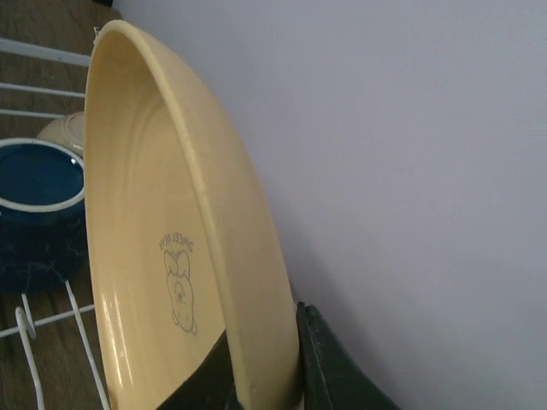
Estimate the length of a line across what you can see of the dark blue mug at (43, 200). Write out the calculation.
Actual size ≈ 12.0 cm
Edge pixels: (43, 141), (43, 289)
Apparent size = 289 - 141 = 148 px
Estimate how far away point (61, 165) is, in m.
0.244
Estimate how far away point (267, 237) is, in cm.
7.2
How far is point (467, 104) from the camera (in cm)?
22.6
